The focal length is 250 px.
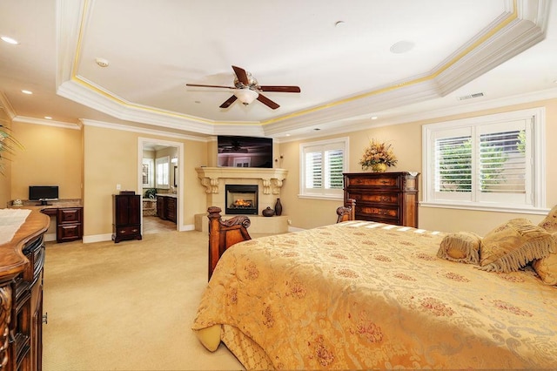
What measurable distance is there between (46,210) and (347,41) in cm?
586

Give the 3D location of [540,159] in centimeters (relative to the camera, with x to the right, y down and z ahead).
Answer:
(332, -32, 318)

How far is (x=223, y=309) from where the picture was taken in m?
1.82

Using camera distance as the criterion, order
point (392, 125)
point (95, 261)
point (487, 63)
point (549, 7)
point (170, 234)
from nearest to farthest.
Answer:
point (549, 7)
point (487, 63)
point (95, 261)
point (392, 125)
point (170, 234)

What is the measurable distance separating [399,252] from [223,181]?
17.3ft

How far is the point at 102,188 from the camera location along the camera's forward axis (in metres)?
5.17

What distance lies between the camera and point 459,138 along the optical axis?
3.86 m

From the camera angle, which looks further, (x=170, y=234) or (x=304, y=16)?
(x=170, y=234)

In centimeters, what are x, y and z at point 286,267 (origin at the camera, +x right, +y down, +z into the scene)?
(5, 49, 150)

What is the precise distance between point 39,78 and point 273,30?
3.00 m

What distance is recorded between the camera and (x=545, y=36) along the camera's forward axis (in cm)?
205

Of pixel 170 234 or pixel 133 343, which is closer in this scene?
pixel 133 343

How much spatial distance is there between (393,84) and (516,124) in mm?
1668

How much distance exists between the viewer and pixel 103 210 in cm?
520

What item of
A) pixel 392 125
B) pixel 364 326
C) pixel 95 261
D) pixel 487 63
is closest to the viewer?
pixel 364 326

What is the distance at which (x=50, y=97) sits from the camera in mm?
3738

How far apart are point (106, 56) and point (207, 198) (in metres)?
4.22

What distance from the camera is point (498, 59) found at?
2527mm

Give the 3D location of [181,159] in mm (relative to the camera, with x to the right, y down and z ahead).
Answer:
(-2451, -648, 6348)

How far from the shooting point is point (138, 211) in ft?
17.3

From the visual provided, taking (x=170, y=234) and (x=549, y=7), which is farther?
(x=170, y=234)

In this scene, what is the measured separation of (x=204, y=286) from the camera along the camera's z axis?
2953 mm

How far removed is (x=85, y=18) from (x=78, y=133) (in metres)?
4.25
